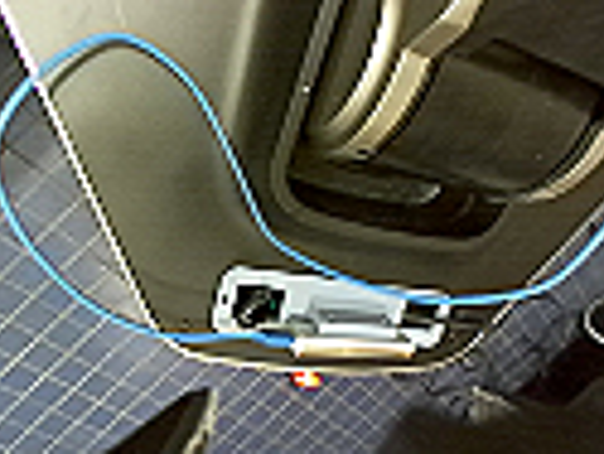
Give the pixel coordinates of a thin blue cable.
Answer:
(7, 113)

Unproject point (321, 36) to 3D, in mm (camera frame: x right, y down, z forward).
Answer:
(11, -111, 255)

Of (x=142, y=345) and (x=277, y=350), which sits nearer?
(x=277, y=350)

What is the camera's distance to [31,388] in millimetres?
647

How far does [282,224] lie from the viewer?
317mm

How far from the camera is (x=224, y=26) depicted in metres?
0.264

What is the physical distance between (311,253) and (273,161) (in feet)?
0.289

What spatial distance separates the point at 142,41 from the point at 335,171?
18.3 cm

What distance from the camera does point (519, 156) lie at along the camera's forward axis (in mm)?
272

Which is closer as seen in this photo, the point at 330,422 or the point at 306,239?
the point at 306,239

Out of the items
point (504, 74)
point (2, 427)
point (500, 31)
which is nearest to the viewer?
point (500, 31)

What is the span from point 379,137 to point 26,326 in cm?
61.5

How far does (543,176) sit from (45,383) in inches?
28.75

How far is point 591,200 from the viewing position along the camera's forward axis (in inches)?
17.43

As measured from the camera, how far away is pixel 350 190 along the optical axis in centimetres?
38.0

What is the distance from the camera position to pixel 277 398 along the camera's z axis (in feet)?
2.800

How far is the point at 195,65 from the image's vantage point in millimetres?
264

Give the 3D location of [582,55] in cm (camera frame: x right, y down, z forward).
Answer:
(13.0, -8.0, 21.2)
